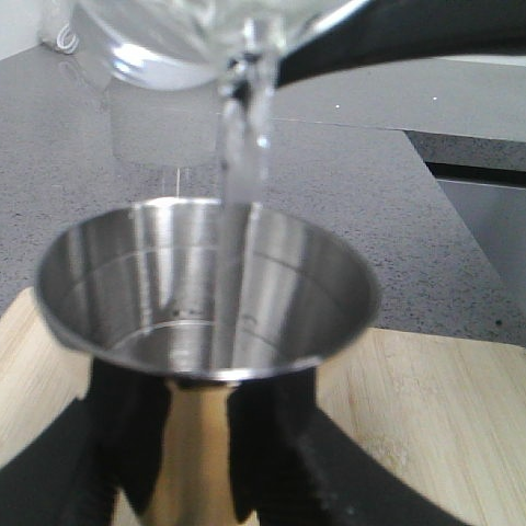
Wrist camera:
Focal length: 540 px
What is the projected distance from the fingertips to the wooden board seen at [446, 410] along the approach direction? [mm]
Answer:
About 105 millimetres, forward only.
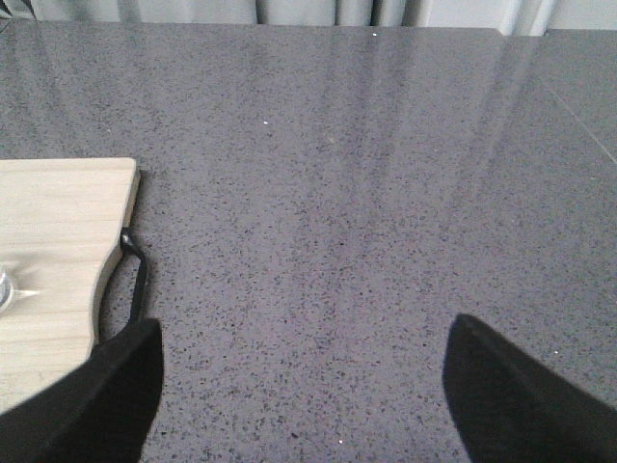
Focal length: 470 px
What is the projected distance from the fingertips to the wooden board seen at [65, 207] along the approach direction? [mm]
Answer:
About 242 millimetres, forward only.
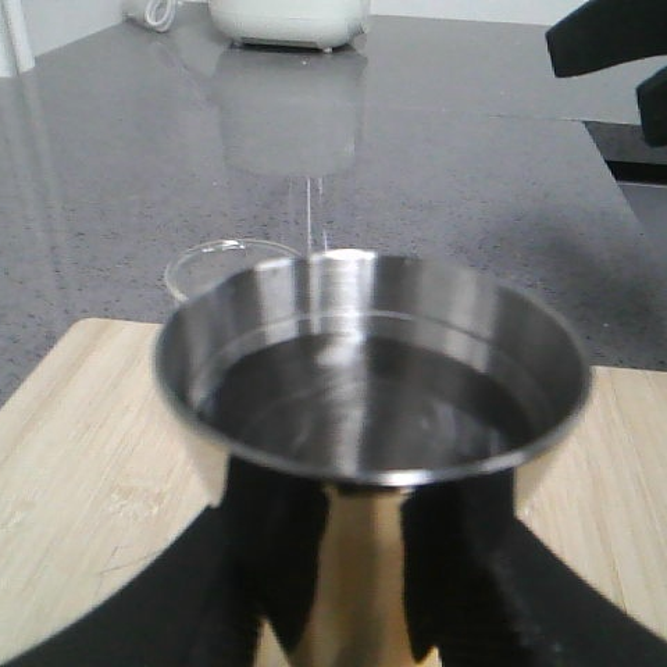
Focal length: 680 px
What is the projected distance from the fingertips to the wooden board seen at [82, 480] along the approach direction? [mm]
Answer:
About 101 millimetres, forward only.
